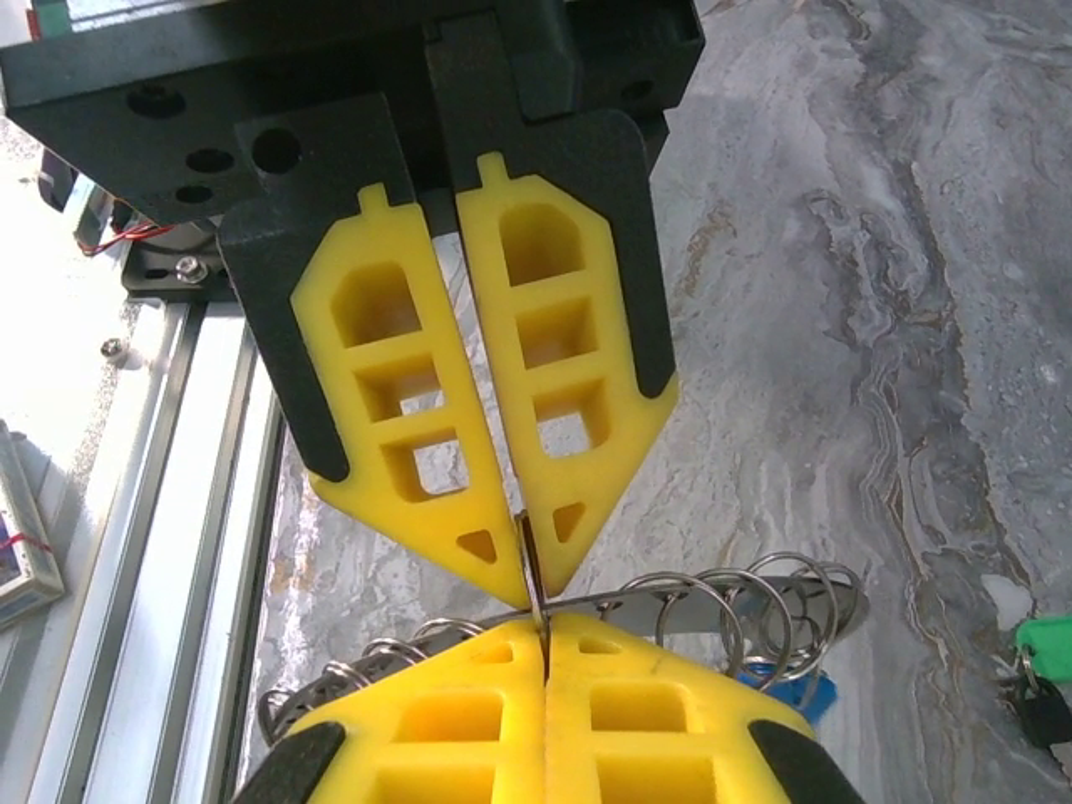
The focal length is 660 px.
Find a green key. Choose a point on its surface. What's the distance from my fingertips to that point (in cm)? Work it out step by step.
Where the fingertips would meet: pixel (545, 650), depth ≈ 9.3 cm
Green key: pixel (1044, 637), depth ≈ 24.5 cm
Ahead = object depth - fingertip depth = 24.5 - 9.3 = 15.2 cm
Right of the fingertips ≈ 19.1 cm
Down from the fingertips ≈ 5.4 cm
Distance = √(ahead² + right² + down²) = √(15.2² + 19.1² + 5.4²) = 25.0 cm
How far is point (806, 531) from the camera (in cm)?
26.8
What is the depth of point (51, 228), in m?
0.33
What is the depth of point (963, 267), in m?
0.34
